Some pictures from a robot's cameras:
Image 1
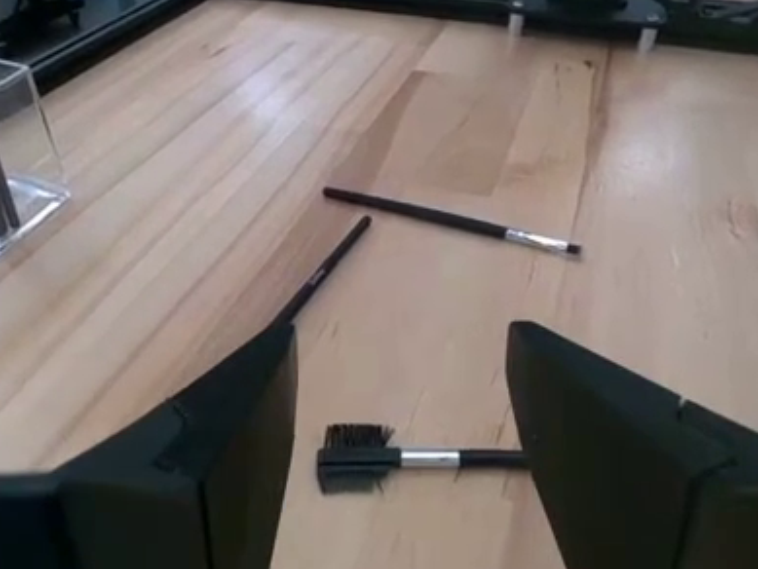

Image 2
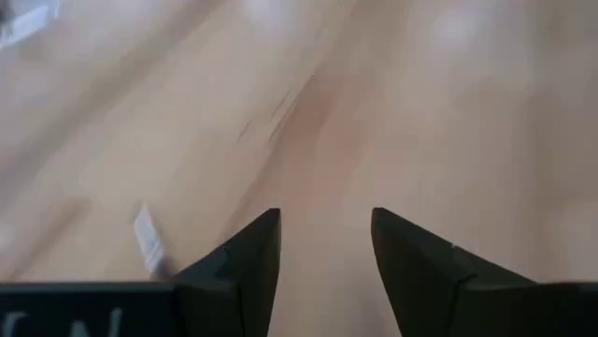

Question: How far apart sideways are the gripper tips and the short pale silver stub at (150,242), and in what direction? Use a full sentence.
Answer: To be in line with the short pale silver stub at (150,242), the fingertips should slide 7.7 centimeters left.

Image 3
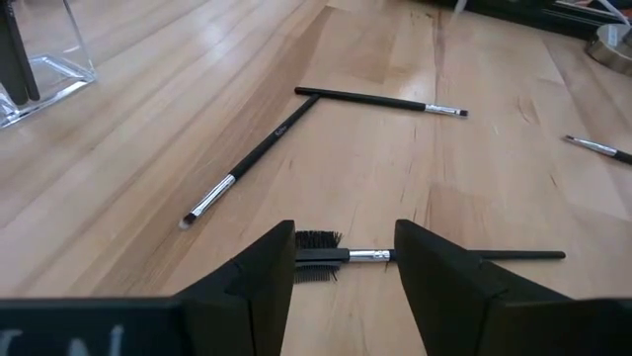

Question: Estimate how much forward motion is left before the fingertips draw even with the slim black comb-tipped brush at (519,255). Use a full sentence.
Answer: In the pointing direction, the distance still to close between the jaws and the slim black comb-tipped brush at (519,255) is 5.4 centimeters.

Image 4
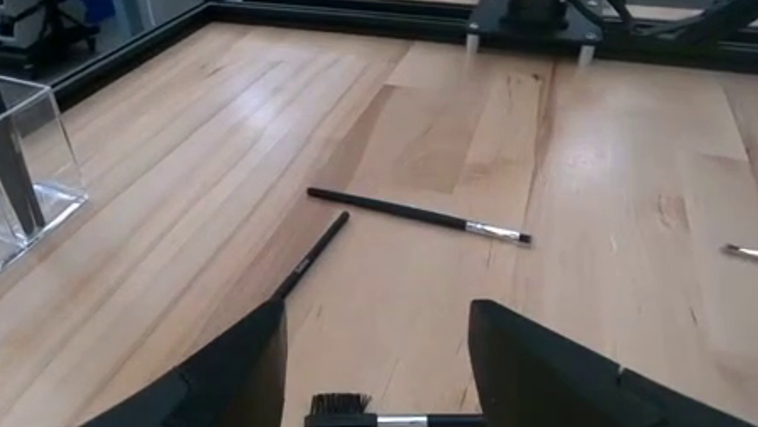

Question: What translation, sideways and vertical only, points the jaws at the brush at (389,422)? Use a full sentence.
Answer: The gripper is lined up with the brush at (389,422) once it moves 1.3 centimeters right and 9.4 centimeters down.

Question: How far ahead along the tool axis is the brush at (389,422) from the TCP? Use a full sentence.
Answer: Projected onto the approach axis, the distance from the fingertips to the brush at (389,422) comes to 8.9 centimeters.

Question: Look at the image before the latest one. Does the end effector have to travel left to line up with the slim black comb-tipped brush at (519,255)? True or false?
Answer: false

